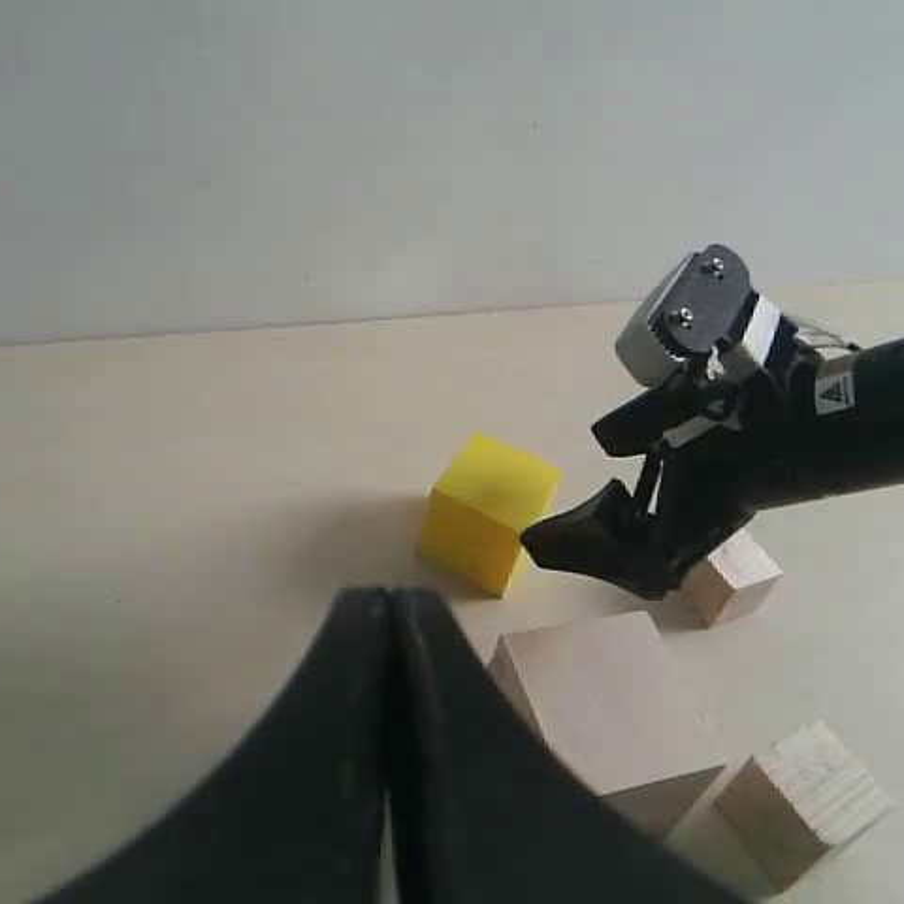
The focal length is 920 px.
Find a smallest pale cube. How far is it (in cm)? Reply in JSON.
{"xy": [803, 799], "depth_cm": 43.3}
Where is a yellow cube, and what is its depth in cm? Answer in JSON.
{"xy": [498, 488], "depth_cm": 53.1}
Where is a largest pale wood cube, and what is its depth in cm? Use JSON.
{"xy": [594, 686], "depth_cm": 42.5}
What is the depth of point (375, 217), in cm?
66.2
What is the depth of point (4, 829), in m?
0.416
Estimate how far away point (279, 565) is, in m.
0.544
